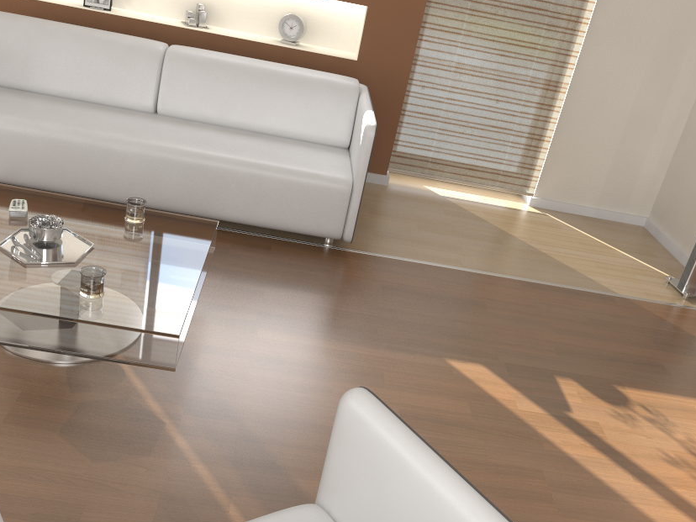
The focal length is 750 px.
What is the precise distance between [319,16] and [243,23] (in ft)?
1.54

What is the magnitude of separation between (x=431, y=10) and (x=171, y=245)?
2.50 meters

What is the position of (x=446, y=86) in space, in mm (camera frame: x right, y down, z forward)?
(608, -1079, 4618)

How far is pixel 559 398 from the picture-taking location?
287cm

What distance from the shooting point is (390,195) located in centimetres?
462

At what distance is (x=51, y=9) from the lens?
14.0 ft

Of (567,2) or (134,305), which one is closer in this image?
(134,305)

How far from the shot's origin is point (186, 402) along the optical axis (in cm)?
239

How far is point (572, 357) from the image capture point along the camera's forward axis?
3184 mm

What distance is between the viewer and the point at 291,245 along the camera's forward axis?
3.64 metres

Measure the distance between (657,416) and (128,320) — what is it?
2.01 m

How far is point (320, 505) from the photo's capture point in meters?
1.58

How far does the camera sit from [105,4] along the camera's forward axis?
4.35 m

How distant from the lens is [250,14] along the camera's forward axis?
15.0 ft

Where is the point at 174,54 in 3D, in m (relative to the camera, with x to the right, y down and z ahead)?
(-0.91, -1.09, 3.90)

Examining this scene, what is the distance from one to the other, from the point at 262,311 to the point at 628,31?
2986 millimetres

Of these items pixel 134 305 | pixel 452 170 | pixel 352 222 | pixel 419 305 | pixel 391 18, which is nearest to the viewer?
pixel 134 305

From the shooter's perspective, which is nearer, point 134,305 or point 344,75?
point 134,305

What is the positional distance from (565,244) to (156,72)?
8.25 ft

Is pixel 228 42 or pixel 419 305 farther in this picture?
pixel 228 42

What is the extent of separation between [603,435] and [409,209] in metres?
2.06

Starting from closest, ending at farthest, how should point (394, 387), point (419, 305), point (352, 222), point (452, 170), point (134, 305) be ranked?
point (134, 305) → point (394, 387) → point (419, 305) → point (352, 222) → point (452, 170)

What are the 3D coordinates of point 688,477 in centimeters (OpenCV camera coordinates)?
(116, 74, 258)
